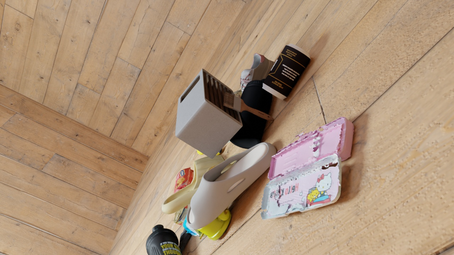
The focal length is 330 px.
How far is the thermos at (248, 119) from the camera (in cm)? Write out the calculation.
Edge pixels: (261, 80), (244, 148)
True size across the view ≈ 19.2 cm
Size in pixels = √((261 - 244)² + (148 - 80)²) = 70 px
Depth = focal length × true size / size in pixels = 330 × 19.2 / 70 = 90.5 cm
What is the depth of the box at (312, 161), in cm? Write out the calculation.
Edge pixels: (349, 121), (262, 218)
True size across the view ≈ 22.4 cm
Size in pixels = √((349 - 262)² + (218 - 121)²) = 130 px
Depth = focal length × true size / size in pixels = 330 × 22.4 / 130 = 56.9 cm
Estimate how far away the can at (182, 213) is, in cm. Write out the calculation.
Edge pixels: (188, 204), (181, 225)
True size across the view ≈ 7.4 cm
Size in pixels = √((188 - 181)² + (225 - 204)²) = 22 px
Depth = focal length × true size / size in pixels = 330 × 7.4 / 22 = 111.0 cm
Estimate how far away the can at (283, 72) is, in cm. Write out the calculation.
Edge pixels: (301, 48), (272, 94)
True size across the view ≈ 13.7 cm
Size in pixels = √((301 - 272)² + (94 - 48)²) = 54 px
Depth = focal length × true size / size in pixels = 330 × 13.7 / 54 = 83.7 cm
